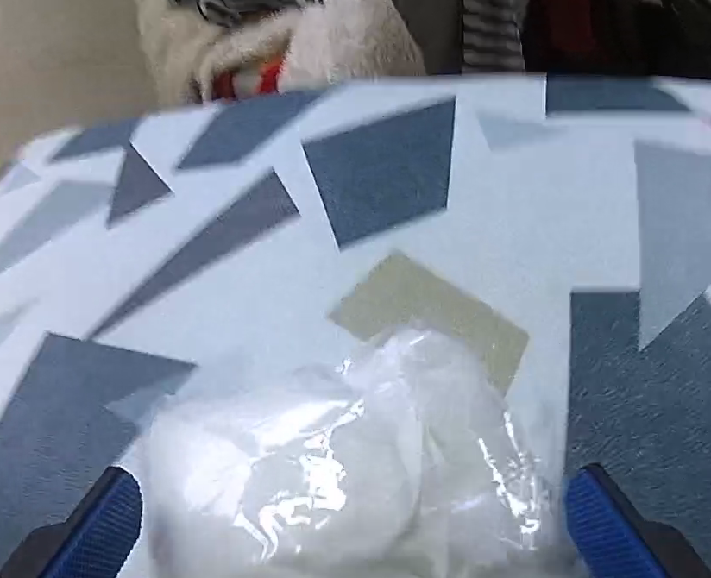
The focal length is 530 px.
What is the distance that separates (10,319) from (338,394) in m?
0.27

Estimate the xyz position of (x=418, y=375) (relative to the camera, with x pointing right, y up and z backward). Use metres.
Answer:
(0.015, -0.021, -0.126)

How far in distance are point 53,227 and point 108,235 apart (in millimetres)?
74

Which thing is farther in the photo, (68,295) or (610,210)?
(68,295)

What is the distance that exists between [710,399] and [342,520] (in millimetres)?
142

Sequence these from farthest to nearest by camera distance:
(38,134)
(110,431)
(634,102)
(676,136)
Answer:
(38,134), (634,102), (676,136), (110,431)

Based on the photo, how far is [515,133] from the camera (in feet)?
0.99

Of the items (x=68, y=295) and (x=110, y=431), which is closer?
(x=110, y=431)

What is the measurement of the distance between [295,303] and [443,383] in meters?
0.12

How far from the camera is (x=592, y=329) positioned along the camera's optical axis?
191 millimetres

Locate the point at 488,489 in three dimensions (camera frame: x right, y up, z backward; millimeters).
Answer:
(29, -43, -106)

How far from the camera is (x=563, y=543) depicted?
107 millimetres

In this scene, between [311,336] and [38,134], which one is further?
[38,134]

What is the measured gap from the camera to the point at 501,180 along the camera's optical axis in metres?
0.27

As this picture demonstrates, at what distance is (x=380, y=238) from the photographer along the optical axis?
257mm

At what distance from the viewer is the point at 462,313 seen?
0.699 ft

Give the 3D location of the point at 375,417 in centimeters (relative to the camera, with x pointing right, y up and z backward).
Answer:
(0.5, -2.9, -11.6)

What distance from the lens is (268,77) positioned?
61.7cm

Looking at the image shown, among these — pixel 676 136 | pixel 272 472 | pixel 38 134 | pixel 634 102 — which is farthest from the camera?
pixel 38 134

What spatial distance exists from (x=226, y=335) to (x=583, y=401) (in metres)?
0.15

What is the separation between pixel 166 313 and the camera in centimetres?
25.5

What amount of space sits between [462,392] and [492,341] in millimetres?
81

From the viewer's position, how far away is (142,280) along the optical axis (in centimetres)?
27.9
